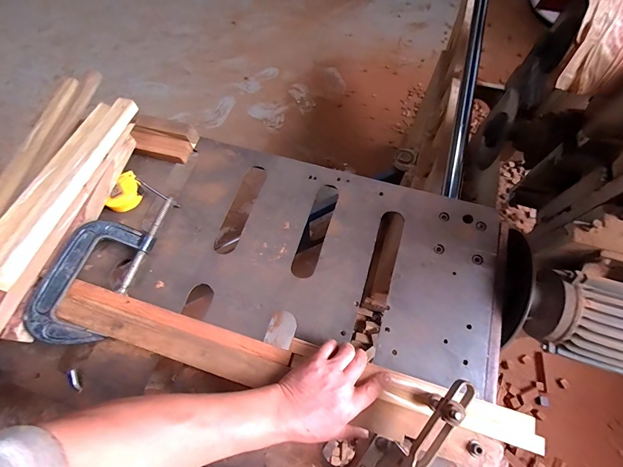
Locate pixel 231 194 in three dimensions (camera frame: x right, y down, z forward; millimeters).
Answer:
(-153, -75, 567)

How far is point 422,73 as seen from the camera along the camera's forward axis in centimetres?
175.7

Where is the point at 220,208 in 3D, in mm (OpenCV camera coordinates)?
(-169, -46, 554)

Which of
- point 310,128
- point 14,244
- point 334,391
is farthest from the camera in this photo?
point 310,128

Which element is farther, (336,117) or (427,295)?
(336,117)

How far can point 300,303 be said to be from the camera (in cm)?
48.5

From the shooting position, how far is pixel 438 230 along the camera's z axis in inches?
21.01

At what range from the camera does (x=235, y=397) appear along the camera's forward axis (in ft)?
1.15

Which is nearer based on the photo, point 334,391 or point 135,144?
point 334,391

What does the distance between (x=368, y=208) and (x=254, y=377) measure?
0.33 m

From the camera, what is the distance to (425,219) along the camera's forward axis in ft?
1.77

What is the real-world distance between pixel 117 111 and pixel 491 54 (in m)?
2.08

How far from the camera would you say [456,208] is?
0.55 meters

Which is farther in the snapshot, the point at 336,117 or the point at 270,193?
the point at 336,117

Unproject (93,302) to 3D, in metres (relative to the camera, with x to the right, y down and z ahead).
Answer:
(-0.338, 0.107, 0.463)

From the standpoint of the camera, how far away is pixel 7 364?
45.9cm

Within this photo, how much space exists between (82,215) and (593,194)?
0.90 metres

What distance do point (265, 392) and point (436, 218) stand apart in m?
0.40

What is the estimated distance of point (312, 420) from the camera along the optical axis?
35.5 centimetres

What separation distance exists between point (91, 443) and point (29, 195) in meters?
0.38

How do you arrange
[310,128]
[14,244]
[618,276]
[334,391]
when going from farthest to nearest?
[310,128] → [618,276] → [14,244] → [334,391]

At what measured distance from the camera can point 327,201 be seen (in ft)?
1.83

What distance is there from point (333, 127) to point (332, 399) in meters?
1.49
